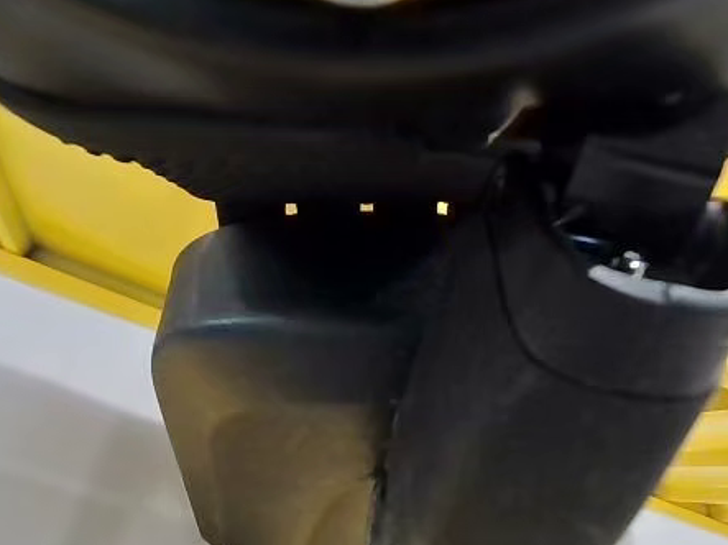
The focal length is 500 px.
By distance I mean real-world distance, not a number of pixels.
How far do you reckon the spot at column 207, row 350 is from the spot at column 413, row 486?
about 1.5 in

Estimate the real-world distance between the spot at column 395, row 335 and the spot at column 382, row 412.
about 0.6 in

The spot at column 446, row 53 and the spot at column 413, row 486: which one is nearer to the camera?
the spot at column 446, row 53

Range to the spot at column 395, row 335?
about 2.9 in

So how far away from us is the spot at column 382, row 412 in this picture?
about 3.1 in

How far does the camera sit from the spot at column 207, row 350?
about 3.0 in

